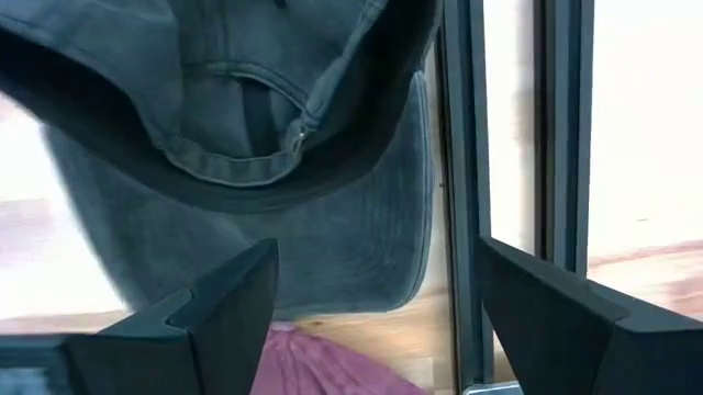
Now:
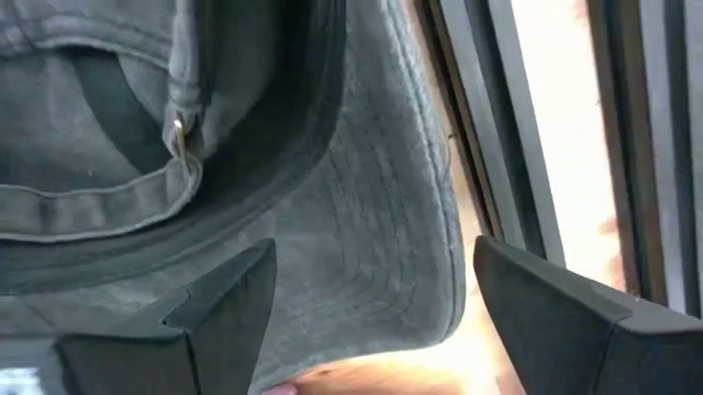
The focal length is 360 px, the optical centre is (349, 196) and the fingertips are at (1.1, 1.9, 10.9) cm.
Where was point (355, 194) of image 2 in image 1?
[379, 198]
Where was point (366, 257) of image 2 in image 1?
[373, 239]
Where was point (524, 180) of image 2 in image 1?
[475, 204]
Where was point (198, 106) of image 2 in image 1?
[315, 129]
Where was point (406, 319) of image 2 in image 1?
[387, 285]
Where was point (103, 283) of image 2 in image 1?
[217, 211]
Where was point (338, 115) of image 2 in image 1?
[383, 153]
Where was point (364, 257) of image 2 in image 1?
[372, 239]
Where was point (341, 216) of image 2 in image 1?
[367, 210]
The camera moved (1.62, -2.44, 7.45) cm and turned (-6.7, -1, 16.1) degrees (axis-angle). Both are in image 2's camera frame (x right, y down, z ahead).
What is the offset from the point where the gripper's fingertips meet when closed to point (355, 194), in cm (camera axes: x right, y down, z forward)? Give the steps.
In image 1: (379, 198)
Lens distortion: small
Without the rotation = (379, 198) rotated by (6.7, 1, -16.1) degrees = (379, 147)
Parallax in y = 147 - 194 = -47 px
Pixels from centre = 147 - 196 = -49 px
Depth = (focal length * move down - pixels from centre * move ahead) / parallax = (360 * (-2.44) - (-49) * 7.45) / (-47) = (-878.4 - (-365.05)) / (-47) = -513.35 / (-47) = 10.9 cm
Right of the camera = (x - centre x) * depth / focal length = (355 - 349) * 10.9 / 360 = 0.2 cm
Down from the camera = (y - centre y) * depth / focal length = (194 - 196) * 10.9 / 360 = -0.1 cm
From the fingertips = (right, down, depth) - fingertips = (0.2, -0.1, 10.9) - (1.1, 1.9, 10.9) = (-0.9, -2.0, 0.0) cm
Between the fingers? maybe
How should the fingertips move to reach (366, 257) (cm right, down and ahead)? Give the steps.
In image 1: (373, 239)
Lens distortion: small
Without the rotation = (373, 239) rotated by (6.7, 1, -16.1) degrees = (384, 188)
Parallax in y = 188 - 257 = -69 px
Pixels from centre = 188 - 196 = -8 px
Depth = (focal length * move down - pixels from centre * move ahead) / parallax = (360 * (-2.44) - (-8) * 7.45) / (-69) = (-878.4 - (-59.6)) / (-69) = -818.8 / (-69) = 11.9 cm
Right of the camera = (x - centre x) * depth / focal length = (366 - 349) * 11.9 / 360 = 0.6 cm
Down from the camera = (y - centre y) * depth / focal length = (257 - 196) * 11.9 / 360 = 2.0 cm
From the fingertips = (right, down, depth) - fingertips = (0.6, 2.0, 11.9) - (1.1, 1.9, 10.9) = (-0.5, 0.1, 1.0) cm
Between the fingers? maybe
